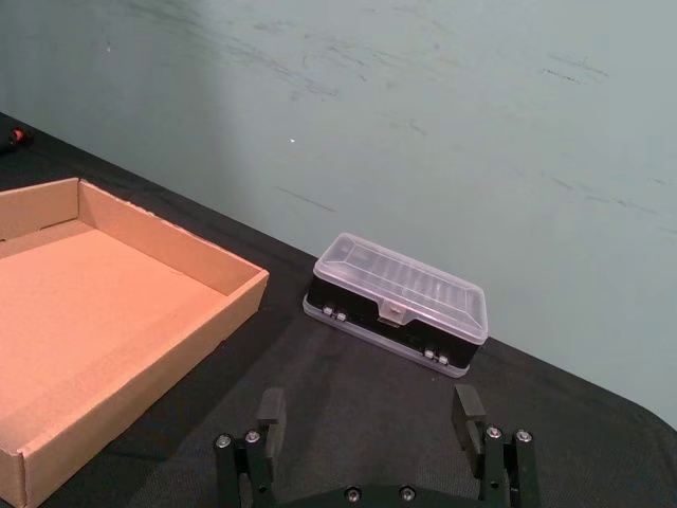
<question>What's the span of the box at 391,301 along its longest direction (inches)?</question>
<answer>My estimate is 6.0 inches.</answer>
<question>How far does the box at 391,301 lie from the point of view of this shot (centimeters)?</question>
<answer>It's 35.0 centimeters away.</answer>
